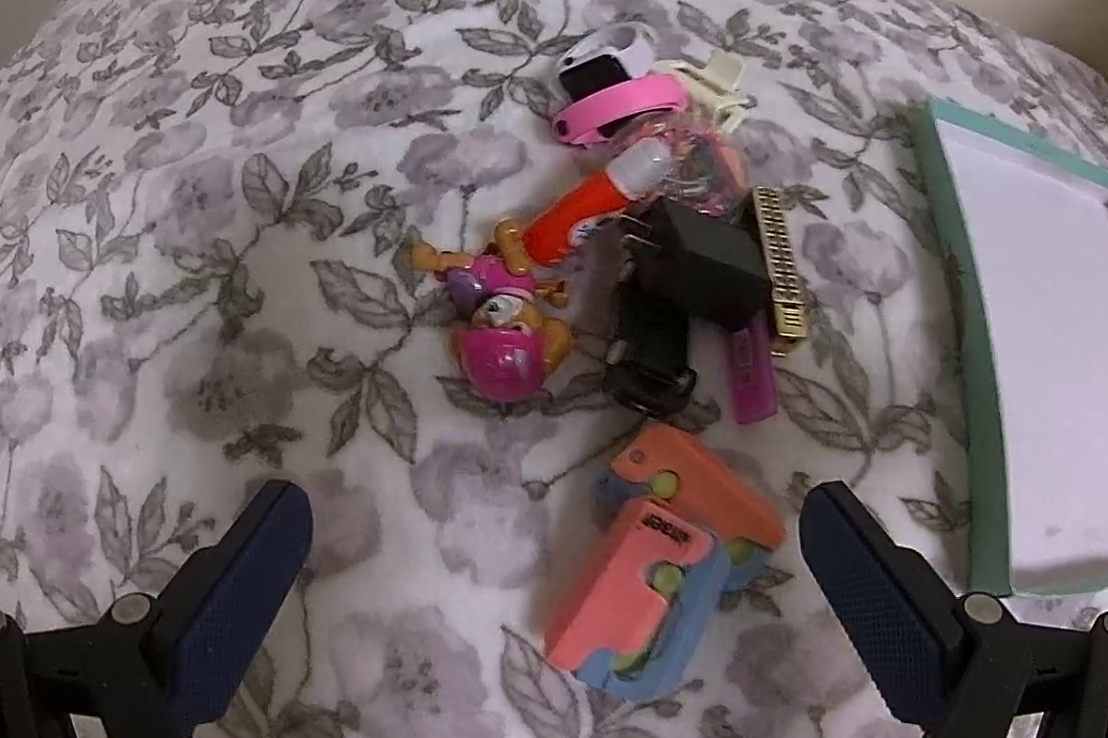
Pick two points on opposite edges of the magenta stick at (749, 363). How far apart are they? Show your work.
True size ≈ 4.0 cm
Edges: (745, 327), (757, 422)
Size in the image = √((757 − 745)² + (422 − 327)²) = 96 px
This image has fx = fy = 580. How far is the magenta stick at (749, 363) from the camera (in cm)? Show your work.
Distance from the camera = focal length × true size ÷ size in the image = 580 × 4.0 ÷ 96 = 24.2 cm
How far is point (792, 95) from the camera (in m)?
0.32
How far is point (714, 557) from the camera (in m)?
0.17
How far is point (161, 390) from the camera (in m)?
0.23
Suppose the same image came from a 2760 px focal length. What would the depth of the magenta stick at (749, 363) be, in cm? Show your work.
Distance from the camera = focal length × true size ÷ size in the image = 2760 × 4.0 ÷ 96 = 115.0 cm
